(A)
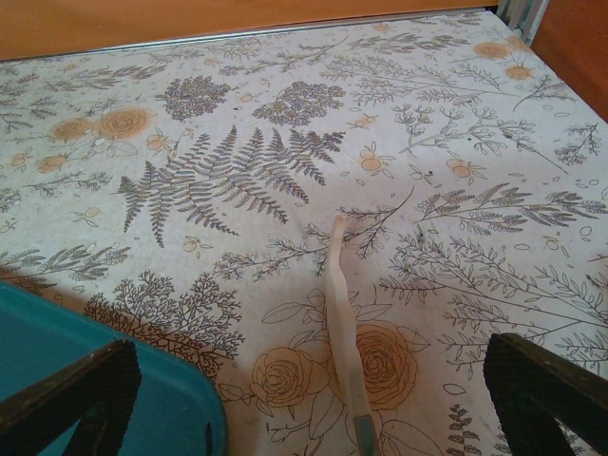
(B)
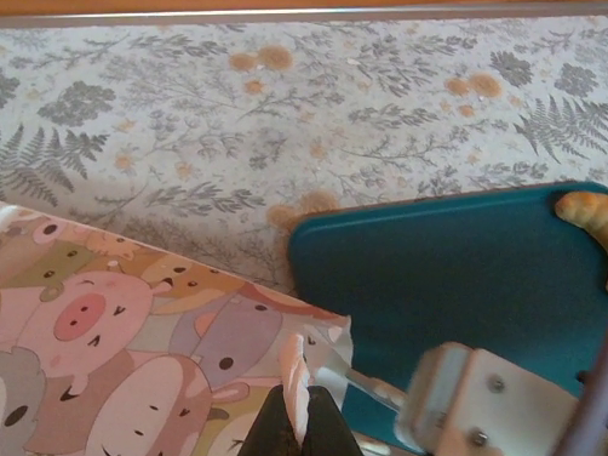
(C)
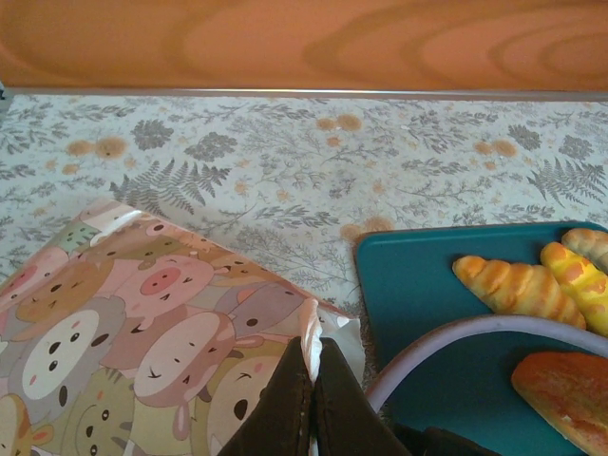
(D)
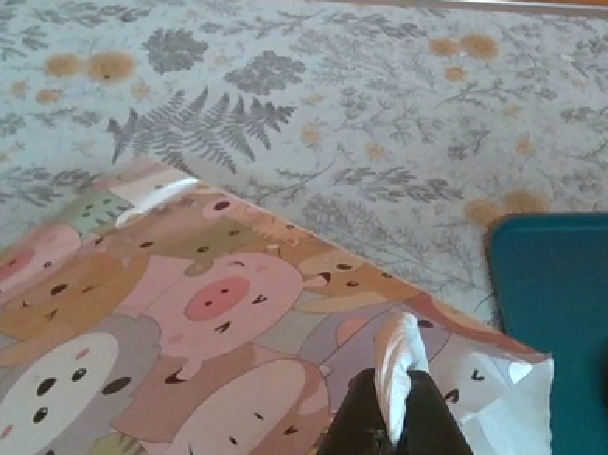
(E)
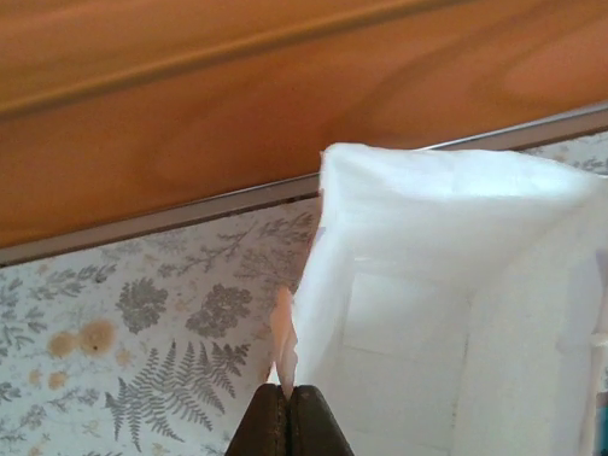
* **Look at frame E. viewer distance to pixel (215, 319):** 49.2 cm
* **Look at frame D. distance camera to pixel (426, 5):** 63.0 cm
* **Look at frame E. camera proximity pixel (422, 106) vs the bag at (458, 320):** the bag at (458, 320)
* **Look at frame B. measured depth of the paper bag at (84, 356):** 23.4 cm
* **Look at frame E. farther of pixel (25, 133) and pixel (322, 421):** pixel (25, 133)
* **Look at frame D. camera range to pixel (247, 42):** 58.4 cm
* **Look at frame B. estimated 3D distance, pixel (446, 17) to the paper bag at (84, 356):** 62.1 cm
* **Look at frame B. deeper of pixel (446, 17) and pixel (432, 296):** pixel (446, 17)
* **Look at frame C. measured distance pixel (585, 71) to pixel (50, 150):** 94.1 cm
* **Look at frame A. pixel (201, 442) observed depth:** 14.4 cm
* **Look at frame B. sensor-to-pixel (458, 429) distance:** 15.9 cm
